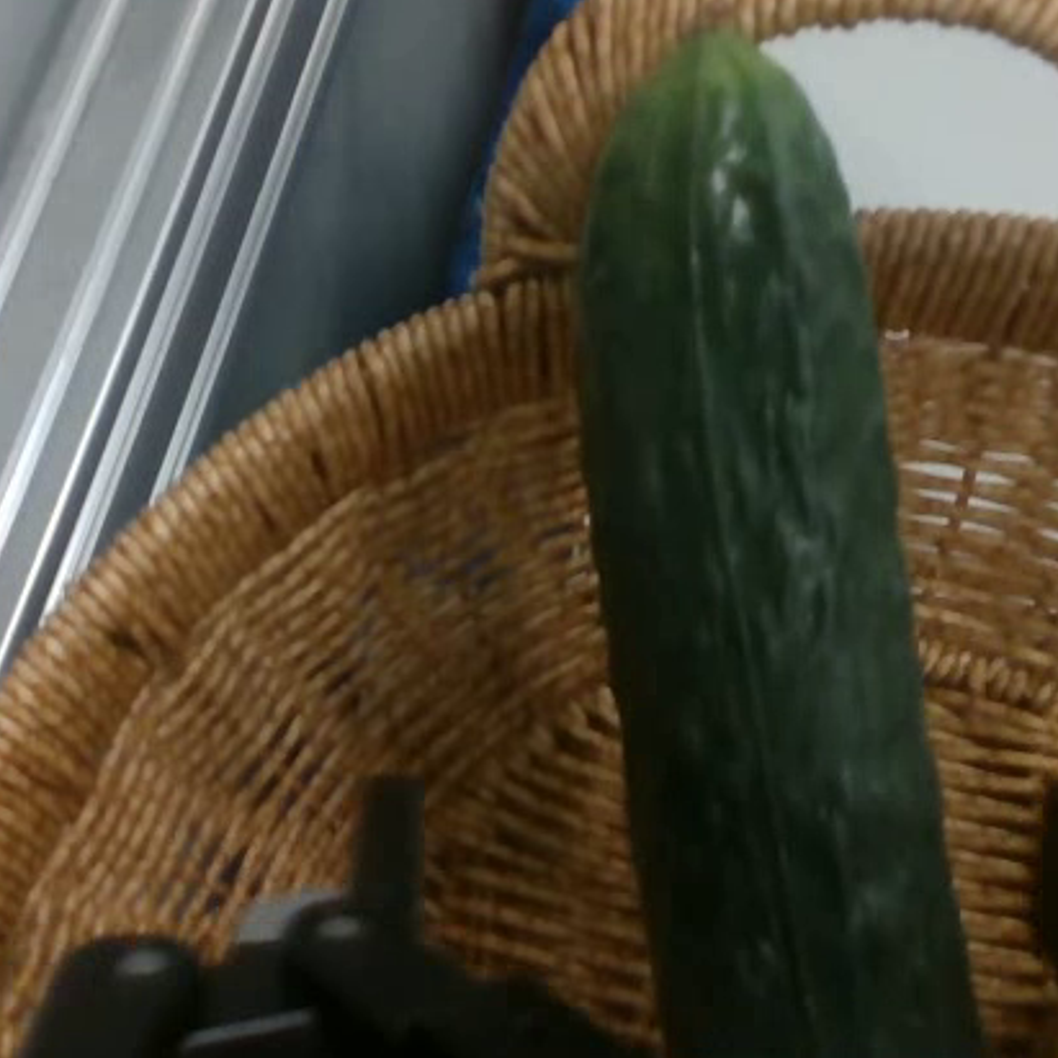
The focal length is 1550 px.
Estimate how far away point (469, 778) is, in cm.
27.2
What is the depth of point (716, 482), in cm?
18.3
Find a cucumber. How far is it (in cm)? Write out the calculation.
Position in the image: (783, 786)
Endpoints: (601, 584), (899, 539)
Size in the image = √((899 − 601)² + (584 − 539)²) = 301 px
Actual size ≈ 3.6 cm
Distance from the camera = focal length × actual size ÷ size in the image = 1550 × 3.6 ÷ 301 = 18.5 cm
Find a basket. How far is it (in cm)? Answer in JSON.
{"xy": [353, 598], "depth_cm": 25.8}
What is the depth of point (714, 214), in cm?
18.5
